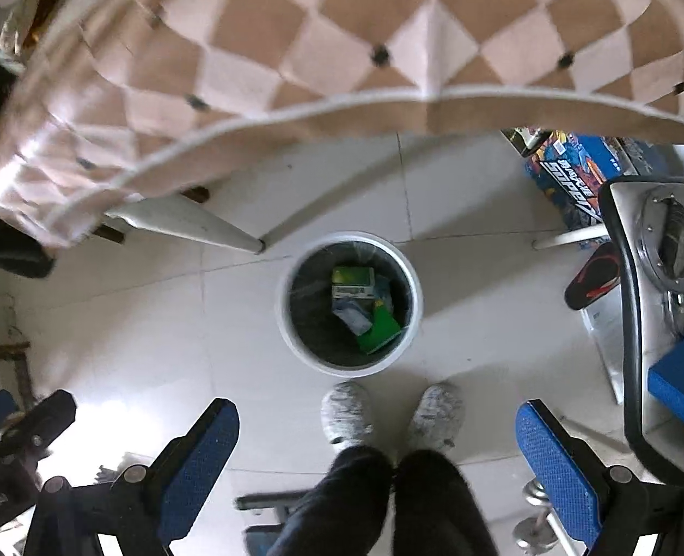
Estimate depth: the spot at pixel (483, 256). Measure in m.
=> 0.775m
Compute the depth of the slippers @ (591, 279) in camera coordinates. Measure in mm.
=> 688mm
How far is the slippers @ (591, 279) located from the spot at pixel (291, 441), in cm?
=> 91.0cm
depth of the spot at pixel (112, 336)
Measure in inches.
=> 38.3in
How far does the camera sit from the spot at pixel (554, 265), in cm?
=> 73.6cm
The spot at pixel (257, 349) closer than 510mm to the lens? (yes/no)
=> No
